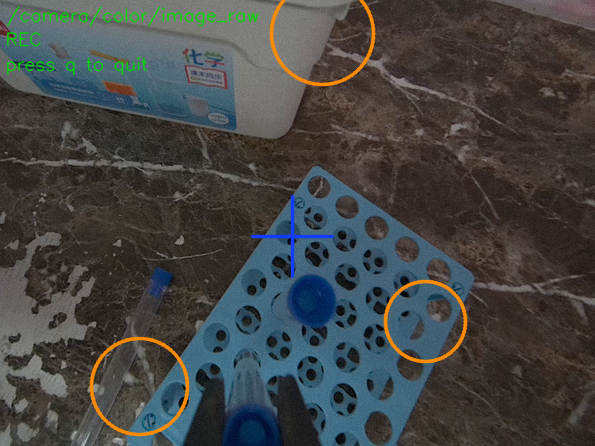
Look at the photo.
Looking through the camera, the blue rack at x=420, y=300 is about 24 centimeters away.
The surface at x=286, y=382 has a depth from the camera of 9 centimeters.
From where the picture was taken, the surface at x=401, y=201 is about 31 centimeters away.
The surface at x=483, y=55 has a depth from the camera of 37 centimeters.
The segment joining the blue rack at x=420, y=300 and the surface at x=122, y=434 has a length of 23 centimeters.
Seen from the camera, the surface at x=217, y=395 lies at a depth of 8 centimeters.
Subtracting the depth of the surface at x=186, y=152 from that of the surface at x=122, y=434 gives -6 centimeters.
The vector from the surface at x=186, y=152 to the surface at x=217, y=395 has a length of 25 centimeters.
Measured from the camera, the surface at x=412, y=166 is 32 centimeters away.
